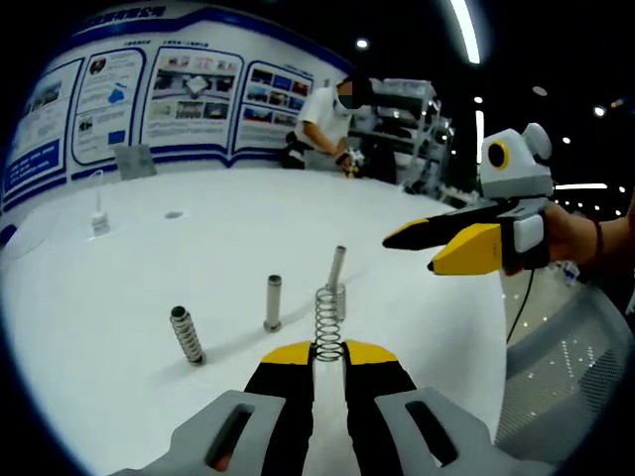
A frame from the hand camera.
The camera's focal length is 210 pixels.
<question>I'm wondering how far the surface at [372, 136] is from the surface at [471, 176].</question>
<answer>348.1 cm</answer>
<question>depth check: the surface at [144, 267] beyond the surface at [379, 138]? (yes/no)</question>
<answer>No</answer>
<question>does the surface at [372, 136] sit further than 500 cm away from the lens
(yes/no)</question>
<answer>No</answer>
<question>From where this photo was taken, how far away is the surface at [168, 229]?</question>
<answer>30.7 cm</answer>
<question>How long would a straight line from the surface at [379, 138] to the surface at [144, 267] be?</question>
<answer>261.3 cm</answer>
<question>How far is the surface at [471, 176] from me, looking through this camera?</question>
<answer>398.7 cm</answer>
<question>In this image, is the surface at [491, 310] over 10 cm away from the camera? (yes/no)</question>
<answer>Yes</answer>
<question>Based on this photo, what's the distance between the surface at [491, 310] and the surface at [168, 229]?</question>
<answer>58.9 cm</answer>
